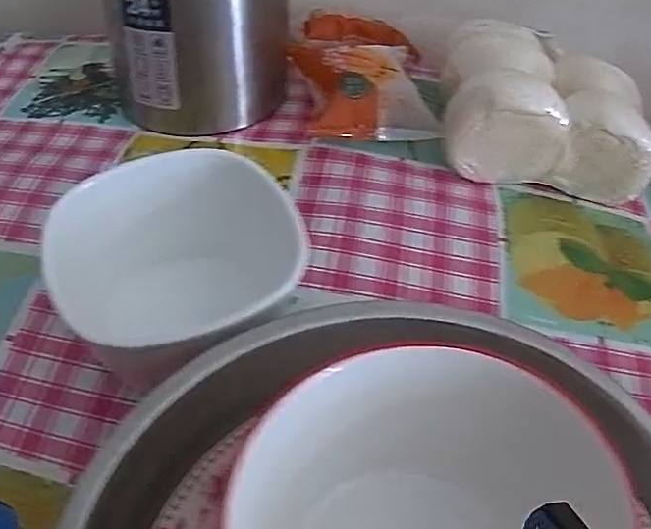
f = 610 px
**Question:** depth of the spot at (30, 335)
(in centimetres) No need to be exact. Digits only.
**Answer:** 28

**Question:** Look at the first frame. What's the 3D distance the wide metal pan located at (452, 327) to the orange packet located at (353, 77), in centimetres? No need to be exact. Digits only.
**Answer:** 22

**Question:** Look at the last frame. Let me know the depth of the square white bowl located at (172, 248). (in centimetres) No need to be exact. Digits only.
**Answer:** 31

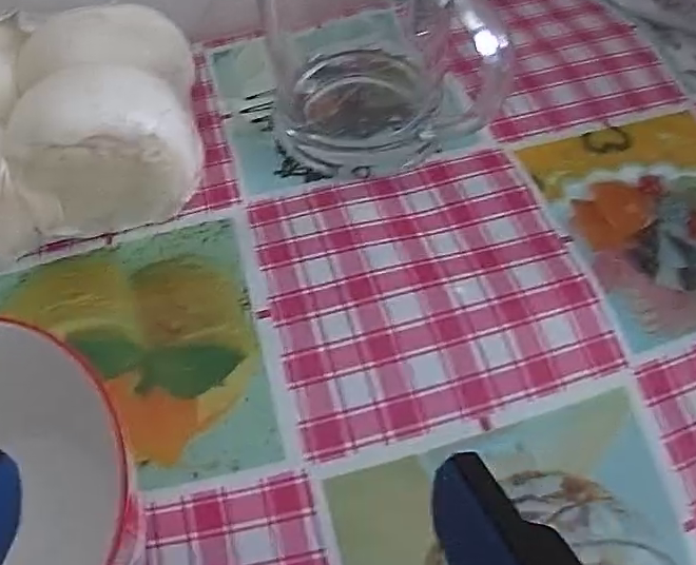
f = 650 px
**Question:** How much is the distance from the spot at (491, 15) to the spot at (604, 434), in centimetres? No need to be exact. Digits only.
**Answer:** 15

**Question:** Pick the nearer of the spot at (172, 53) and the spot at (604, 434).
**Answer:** spot at (604, 434)

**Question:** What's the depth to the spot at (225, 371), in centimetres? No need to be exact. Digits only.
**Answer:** 23

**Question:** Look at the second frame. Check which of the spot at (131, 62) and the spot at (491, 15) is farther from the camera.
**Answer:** spot at (131, 62)

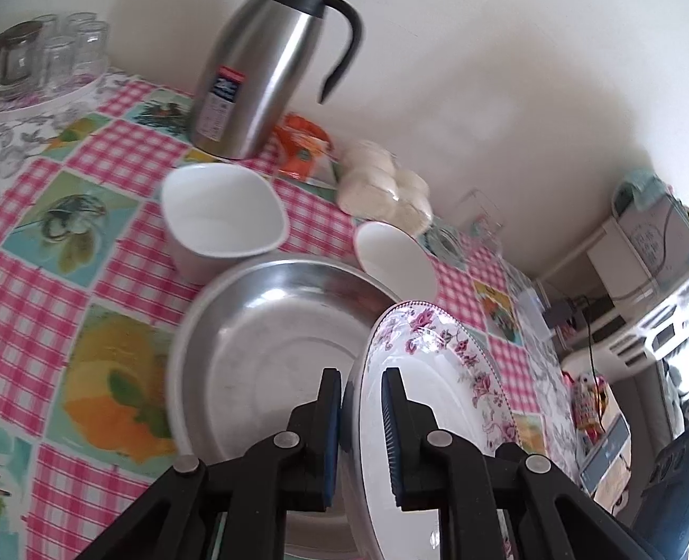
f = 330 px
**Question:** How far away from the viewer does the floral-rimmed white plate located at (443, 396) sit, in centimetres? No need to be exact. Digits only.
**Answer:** 18

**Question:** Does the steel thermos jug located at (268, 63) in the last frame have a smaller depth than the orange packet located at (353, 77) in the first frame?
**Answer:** Yes

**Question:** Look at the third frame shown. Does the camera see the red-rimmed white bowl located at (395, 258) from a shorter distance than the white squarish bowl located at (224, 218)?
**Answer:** No

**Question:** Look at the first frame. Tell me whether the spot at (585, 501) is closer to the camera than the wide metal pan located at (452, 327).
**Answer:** Yes

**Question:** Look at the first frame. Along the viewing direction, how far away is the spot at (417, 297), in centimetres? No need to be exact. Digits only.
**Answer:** 32

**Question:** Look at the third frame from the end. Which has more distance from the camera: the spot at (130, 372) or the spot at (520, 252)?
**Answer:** spot at (520, 252)

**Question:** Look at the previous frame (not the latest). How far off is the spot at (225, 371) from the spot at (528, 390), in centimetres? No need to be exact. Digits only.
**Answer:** 11

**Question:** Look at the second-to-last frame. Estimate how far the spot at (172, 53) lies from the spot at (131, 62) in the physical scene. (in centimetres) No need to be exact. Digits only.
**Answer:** 3

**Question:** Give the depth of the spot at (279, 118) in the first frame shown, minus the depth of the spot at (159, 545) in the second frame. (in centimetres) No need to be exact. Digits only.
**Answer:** 23

